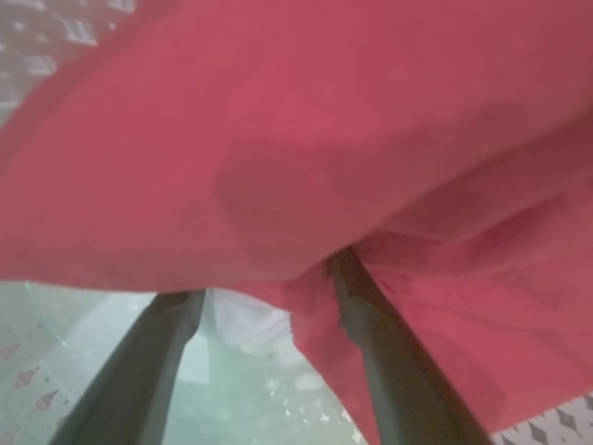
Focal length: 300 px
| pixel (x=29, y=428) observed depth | 11.6 centimeters |
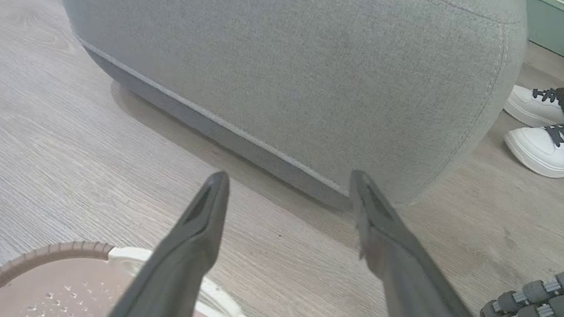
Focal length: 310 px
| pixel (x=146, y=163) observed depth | 47.3 centimeters |
